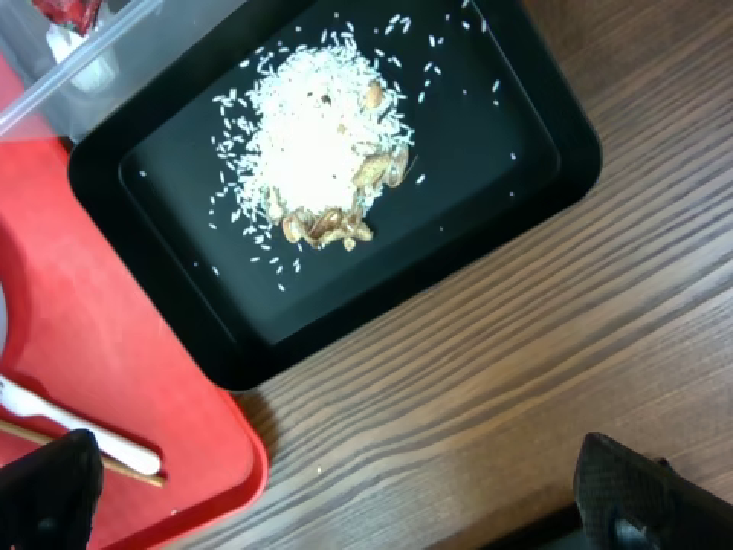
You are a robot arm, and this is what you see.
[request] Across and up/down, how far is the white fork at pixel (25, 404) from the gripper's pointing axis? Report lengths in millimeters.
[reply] Move the gripper 248 millimeters to the left and 184 millimeters down.
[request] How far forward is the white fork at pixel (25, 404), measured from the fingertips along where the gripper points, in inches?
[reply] About 9.3 inches.
